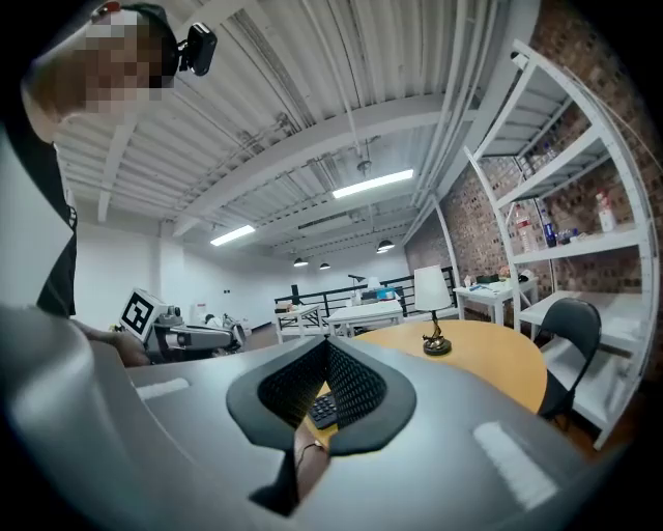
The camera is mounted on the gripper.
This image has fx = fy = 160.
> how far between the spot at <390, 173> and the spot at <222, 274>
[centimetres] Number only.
488.0
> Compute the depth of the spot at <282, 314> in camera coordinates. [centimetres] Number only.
270.2
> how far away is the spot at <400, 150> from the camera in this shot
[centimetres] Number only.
217.4
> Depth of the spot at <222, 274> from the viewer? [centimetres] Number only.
415.7
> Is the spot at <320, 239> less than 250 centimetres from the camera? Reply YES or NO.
NO
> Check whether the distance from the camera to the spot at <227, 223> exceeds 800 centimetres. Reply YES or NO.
NO
